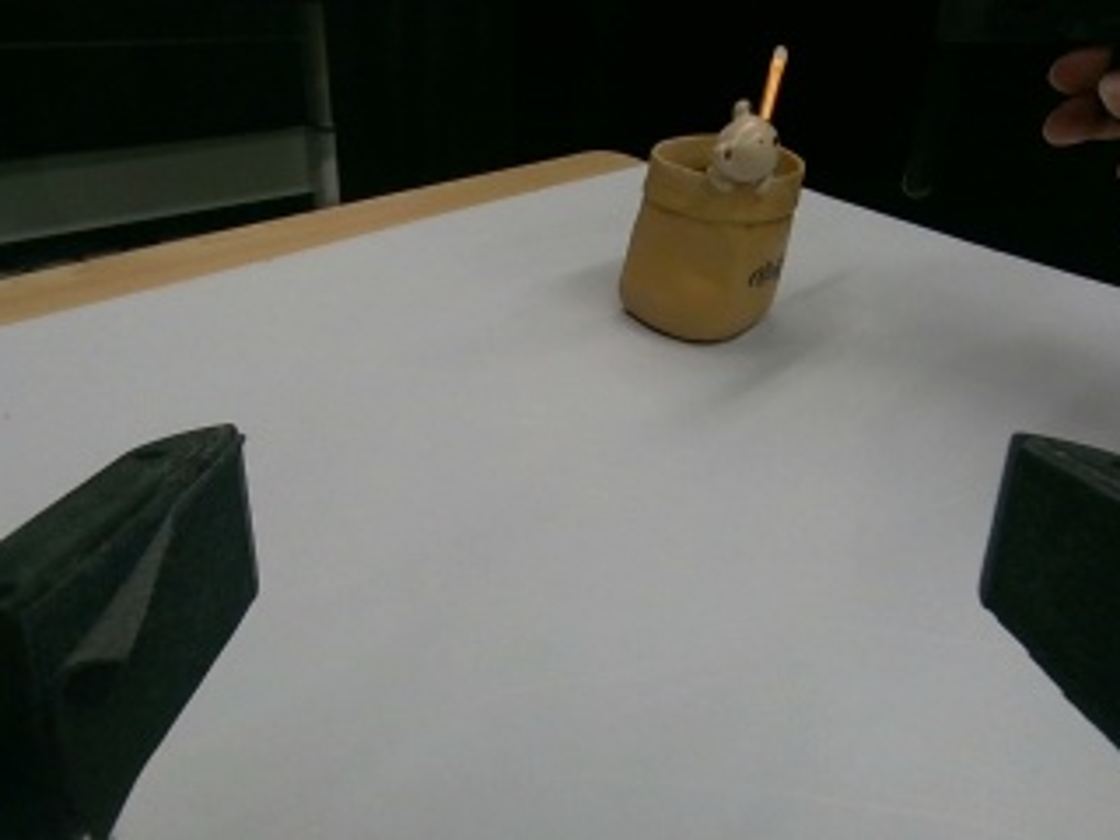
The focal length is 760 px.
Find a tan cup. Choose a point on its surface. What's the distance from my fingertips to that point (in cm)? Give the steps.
Where the fingertips would meet: pixel (605, 472), depth ≈ 11.4 cm
Tan cup: pixel (708, 246), depth ≈ 33.9 cm
Ahead = object depth − fingertip depth = 33.9 − 11.4 = 22.5 cm
Right of the fingertips ≈ 6.6 cm
Down from the fingertips ≈ -8.6 cm
Straight-line distance = √(ahead² + right² + down²) = √(22.5² + 6.6² + (-8.6)²) = 25.0 cm
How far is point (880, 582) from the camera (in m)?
0.245
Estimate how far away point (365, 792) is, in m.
0.176
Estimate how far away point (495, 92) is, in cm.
220.8
